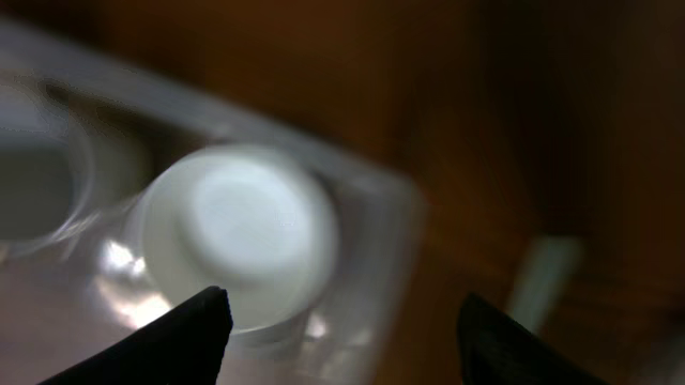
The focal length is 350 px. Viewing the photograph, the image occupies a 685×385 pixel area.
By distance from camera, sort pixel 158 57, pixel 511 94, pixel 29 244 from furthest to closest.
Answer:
pixel 511 94, pixel 158 57, pixel 29 244

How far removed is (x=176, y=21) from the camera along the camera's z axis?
253 mm

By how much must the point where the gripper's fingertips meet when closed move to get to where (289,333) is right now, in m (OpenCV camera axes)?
(-0.041, 0.081, 0.188)

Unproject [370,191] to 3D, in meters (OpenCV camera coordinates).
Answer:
(0.025, 0.001, 0.280)

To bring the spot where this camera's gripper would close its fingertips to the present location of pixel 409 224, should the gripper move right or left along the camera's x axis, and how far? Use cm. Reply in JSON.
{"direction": "right", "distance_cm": 5.8}

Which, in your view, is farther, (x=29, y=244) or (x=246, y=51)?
(x=246, y=51)

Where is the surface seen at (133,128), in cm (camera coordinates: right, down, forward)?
(-15.3, -4.6, 25.7)

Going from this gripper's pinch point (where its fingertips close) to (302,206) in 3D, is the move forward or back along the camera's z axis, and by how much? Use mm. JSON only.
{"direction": "forward", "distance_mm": 179}

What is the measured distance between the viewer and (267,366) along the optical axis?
284mm

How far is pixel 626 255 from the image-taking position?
12.12 inches

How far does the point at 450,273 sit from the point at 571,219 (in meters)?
0.12

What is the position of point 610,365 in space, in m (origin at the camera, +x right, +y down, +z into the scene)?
(0.249, 0.160, 0.316)

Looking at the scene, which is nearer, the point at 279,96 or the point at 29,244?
the point at 29,244

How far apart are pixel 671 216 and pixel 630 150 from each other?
0.07 metres

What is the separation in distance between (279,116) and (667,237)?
14.11 inches

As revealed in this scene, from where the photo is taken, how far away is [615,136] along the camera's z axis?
0.972 ft

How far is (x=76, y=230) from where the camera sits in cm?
25.9

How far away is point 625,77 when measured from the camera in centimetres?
29.2

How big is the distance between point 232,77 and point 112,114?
9.2 centimetres

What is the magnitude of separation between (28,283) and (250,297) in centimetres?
16.5

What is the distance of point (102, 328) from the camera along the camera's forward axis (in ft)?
0.88

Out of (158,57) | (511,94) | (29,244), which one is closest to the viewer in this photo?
(29,244)

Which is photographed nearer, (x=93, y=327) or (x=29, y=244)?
(x=29, y=244)

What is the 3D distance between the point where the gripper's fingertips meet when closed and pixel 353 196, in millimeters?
187

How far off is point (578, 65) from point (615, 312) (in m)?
0.22

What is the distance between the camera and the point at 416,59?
27.3 cm

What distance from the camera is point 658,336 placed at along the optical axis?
1.044ft
